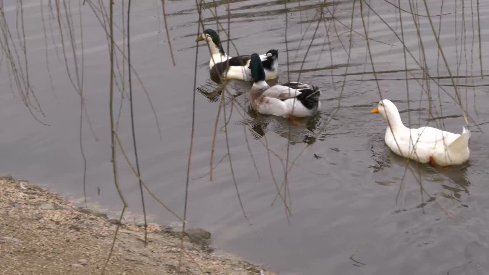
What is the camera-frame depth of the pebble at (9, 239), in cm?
915.6
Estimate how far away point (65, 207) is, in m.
11.930
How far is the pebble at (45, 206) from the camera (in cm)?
1176.6
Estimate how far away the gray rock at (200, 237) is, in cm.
1075.0
